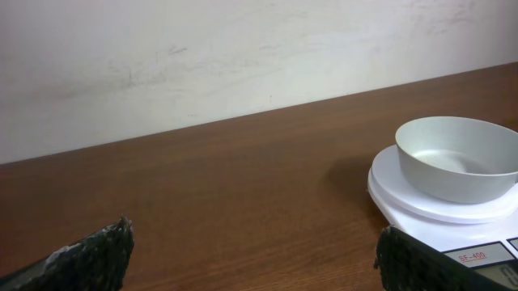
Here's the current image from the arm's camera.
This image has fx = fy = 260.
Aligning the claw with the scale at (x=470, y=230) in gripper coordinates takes 0.205 m right and 0.112 m down.
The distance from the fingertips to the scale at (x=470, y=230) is 0.262 m.
